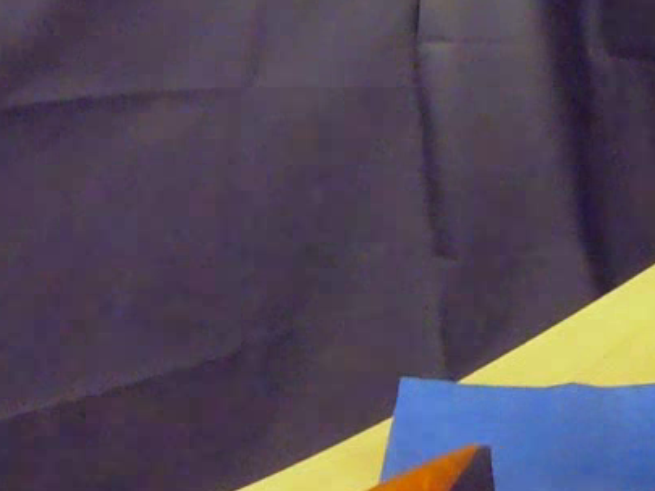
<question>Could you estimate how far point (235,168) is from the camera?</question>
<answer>69.4cm.</answer>
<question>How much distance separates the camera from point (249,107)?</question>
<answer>67.7cm.</answer>
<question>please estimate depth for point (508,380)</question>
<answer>43.3cm.</answer>
